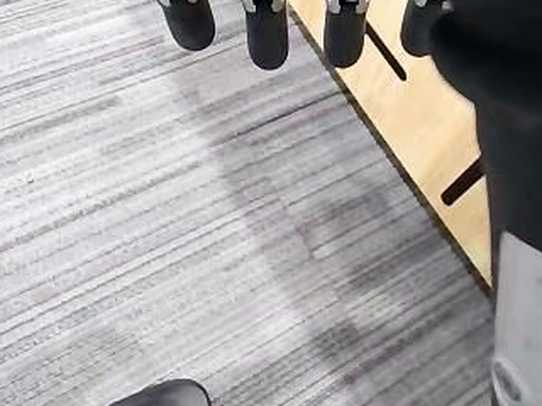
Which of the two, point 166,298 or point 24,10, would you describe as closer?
point 166,298

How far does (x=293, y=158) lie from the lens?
2.160ft

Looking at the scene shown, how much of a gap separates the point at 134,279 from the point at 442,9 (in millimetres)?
515

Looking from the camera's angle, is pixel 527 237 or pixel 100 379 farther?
pixel 100 379

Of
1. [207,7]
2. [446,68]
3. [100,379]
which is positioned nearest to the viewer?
[446,68]

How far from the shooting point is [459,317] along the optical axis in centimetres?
60.2

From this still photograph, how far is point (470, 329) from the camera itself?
59.7 cm

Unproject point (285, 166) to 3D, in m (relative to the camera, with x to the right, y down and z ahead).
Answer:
(0.020, -0.047, 0.653)

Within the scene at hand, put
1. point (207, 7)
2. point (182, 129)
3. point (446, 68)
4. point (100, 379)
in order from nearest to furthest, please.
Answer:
point (446, 68) → point (207, 7) → point (100, 379) → point (182, 129)

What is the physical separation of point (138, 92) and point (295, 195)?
0.803 feet

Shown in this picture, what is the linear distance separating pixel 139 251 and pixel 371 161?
1.016 ft

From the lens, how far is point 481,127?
7.2cm

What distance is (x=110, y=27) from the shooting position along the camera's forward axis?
710 mm

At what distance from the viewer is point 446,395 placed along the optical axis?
56.9cm

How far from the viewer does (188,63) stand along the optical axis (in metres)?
0.700

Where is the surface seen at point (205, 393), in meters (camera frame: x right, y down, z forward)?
(-0.064, 0.191, 0.530)

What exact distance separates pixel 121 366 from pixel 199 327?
0.085 m

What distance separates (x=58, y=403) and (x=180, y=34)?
47.6 cm

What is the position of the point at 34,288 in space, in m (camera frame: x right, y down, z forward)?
(-0.247, 0.089, 0.572)

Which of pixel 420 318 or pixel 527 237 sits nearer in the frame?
pixel 527 237

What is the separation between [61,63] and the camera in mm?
683

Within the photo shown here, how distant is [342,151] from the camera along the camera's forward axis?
2.196 ft

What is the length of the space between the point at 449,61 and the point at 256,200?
1.851 feet
